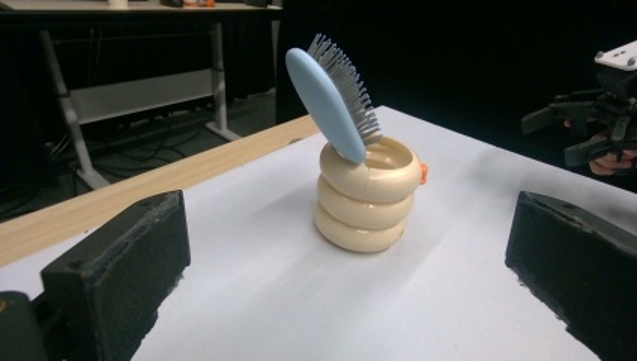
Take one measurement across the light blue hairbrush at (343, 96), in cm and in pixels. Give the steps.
Real span: about 4.6 cm
Endpoints: (311, 114), (362, 86)
Apparent span = sqrt((362 - 311)^2 + (114 - 86)^2) = 58 px
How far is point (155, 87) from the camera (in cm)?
157.1
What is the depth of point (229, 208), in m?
0.38
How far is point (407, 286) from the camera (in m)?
0.31
